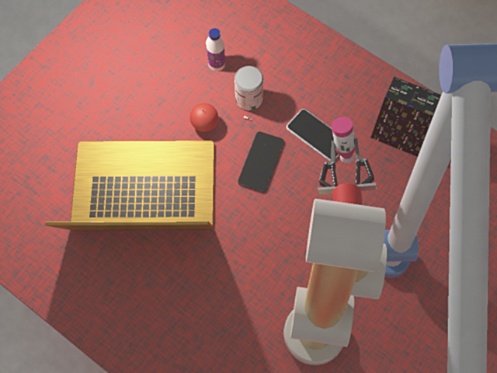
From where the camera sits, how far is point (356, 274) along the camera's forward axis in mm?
1280

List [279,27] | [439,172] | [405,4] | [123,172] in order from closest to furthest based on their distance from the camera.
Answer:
[439,172]
[123,172]
[279,27]
[405,4]

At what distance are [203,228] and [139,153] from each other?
0.275 meters

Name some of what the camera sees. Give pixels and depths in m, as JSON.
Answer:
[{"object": "can", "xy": [248, 88], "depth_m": 1.819}, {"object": "laptop", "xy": [142, 186], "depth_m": 1.823}]

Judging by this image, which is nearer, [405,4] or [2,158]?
[2,158]

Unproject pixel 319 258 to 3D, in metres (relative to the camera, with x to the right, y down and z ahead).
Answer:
(0.118, 0.119, 1.187)

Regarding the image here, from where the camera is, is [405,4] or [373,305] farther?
[405,4]

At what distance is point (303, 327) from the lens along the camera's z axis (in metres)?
1.460

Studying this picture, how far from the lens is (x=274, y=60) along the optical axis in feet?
6.490

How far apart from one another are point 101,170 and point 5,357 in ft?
3.093

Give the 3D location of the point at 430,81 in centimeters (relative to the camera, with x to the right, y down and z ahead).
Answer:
(71.2, -40.8, 280.2)

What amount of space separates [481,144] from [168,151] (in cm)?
96.9

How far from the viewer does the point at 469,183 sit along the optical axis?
106.3cm

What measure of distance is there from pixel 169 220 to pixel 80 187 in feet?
0.811

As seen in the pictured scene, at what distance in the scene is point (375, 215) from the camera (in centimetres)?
118.2

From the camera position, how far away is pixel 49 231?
70.54 inches

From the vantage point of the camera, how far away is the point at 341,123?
152.5cm

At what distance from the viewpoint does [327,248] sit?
117.2cm
